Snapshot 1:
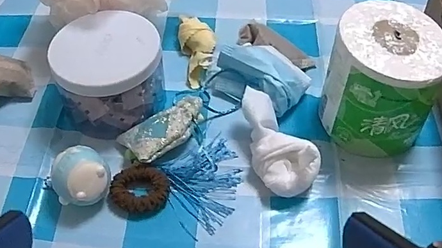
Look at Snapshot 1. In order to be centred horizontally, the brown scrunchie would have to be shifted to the right.
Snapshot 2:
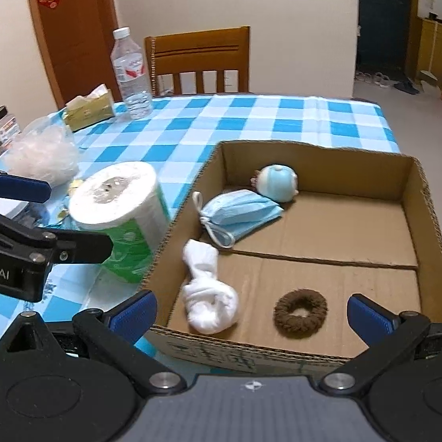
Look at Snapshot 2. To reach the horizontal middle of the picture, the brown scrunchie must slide left.
